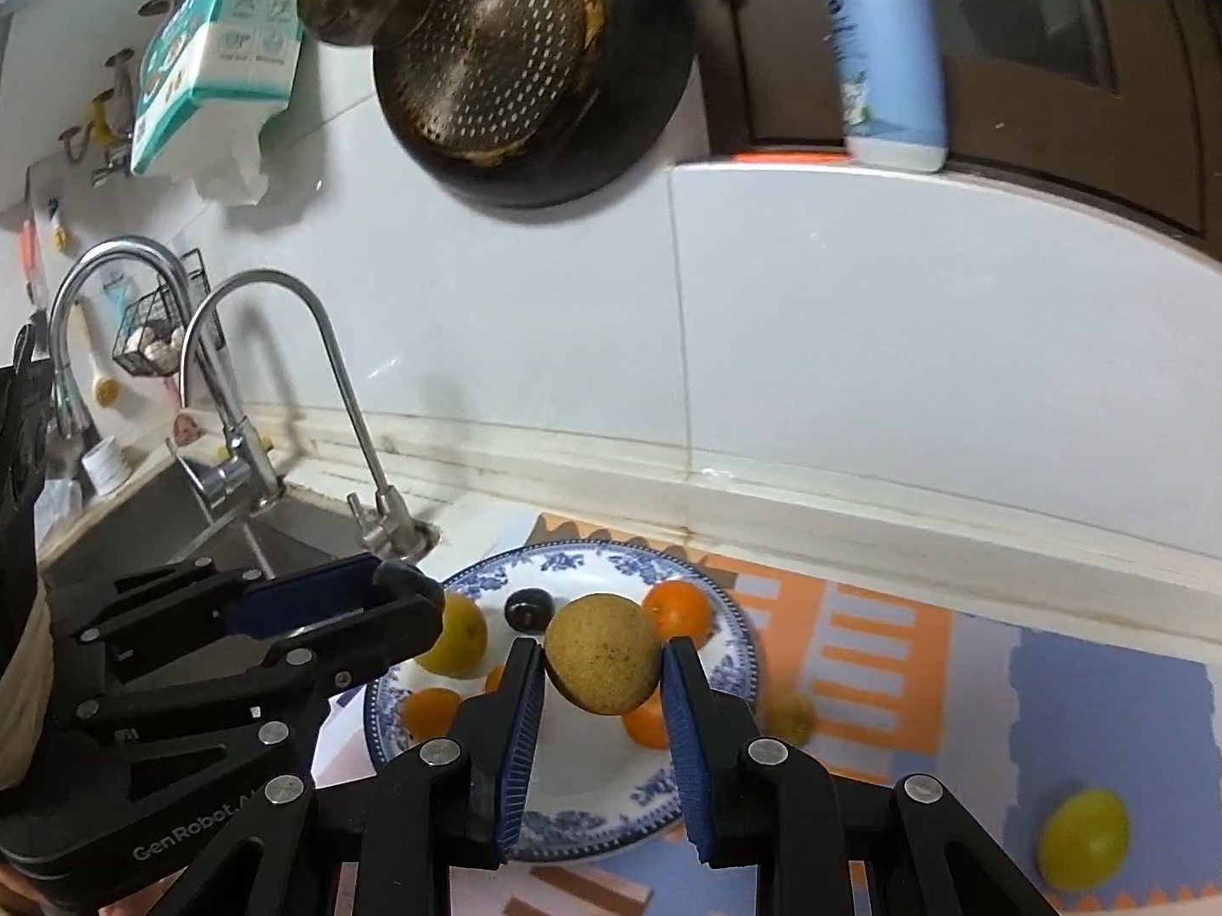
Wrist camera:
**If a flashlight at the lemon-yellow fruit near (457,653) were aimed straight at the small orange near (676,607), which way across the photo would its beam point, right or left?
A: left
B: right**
B: right

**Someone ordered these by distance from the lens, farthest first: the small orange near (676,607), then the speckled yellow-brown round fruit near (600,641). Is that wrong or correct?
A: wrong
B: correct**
B: correct

